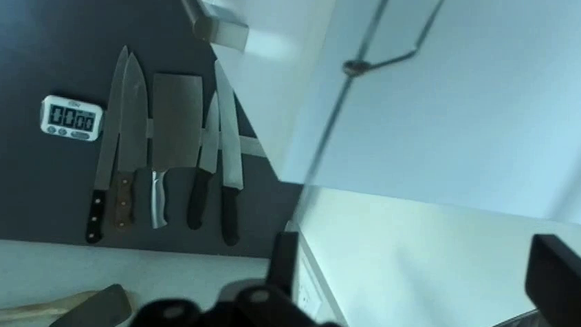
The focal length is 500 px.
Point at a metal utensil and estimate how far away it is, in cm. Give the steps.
Position in the image: (175, 88)
Edge pixels: (151, 150), (197, 152)
Apparent span = √((197 - 151)² + (152 - 150)²) = 46 px
Actual span ≈ 7.6 cm
Distance from the camera = focal length · actual span / apparent span = 500 · 7.6 / 46 = 82.6 cm
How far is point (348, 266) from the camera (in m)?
0.84
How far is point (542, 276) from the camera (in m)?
0.15
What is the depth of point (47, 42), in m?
0.73
